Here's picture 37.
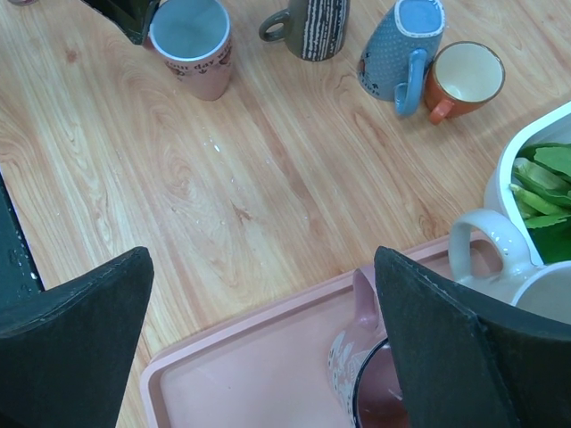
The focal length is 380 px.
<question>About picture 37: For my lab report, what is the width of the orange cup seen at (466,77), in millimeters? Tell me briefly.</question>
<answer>The orange cup seen at (466,77) has a width of 73 mm.</answer>
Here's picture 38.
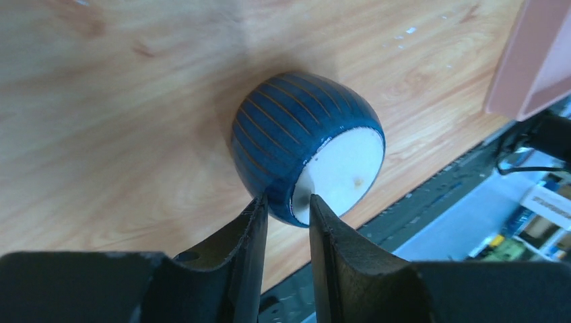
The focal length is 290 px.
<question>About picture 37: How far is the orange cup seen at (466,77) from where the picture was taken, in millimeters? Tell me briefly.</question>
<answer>The range from the camera to the orange cup seen at (466,77) is 348 mm.</answer>
